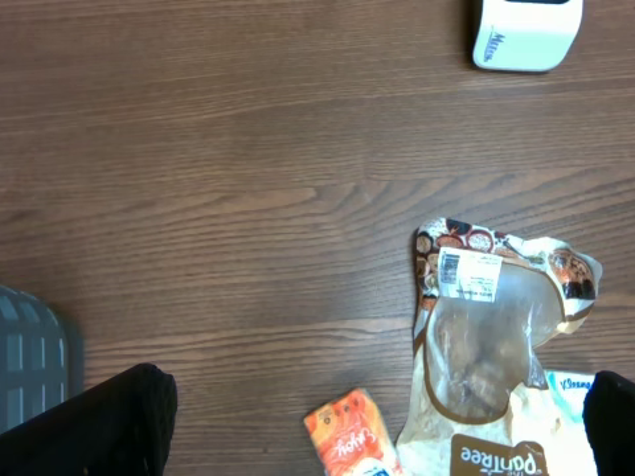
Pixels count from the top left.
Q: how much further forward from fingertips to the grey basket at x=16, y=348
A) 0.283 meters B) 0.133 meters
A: B
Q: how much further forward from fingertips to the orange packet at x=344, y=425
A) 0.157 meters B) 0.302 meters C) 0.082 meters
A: A
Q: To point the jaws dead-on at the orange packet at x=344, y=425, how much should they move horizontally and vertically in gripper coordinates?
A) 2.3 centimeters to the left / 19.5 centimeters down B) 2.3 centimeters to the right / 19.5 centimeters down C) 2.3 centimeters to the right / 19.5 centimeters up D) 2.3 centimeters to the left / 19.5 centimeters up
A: A
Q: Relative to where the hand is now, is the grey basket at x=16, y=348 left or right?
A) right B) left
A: B
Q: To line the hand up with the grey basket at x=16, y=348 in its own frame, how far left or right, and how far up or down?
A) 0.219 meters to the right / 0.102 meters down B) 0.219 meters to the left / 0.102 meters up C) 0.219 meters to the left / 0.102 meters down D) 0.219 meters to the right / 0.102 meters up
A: C
